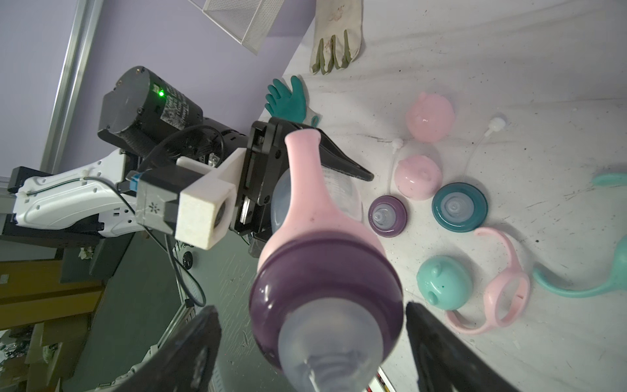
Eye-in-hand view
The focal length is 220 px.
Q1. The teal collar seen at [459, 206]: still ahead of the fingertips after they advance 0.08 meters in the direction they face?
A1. Yep.

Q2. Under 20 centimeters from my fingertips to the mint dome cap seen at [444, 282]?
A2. Nope.

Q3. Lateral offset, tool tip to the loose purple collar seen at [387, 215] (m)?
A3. Right: 0.129 meters.

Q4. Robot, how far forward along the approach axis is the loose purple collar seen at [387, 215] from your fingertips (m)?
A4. Around 0.253 meters.

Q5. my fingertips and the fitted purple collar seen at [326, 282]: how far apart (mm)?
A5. Around 29 millimeters.

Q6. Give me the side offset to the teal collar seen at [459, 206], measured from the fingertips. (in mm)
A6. Right: 208 millimeters.

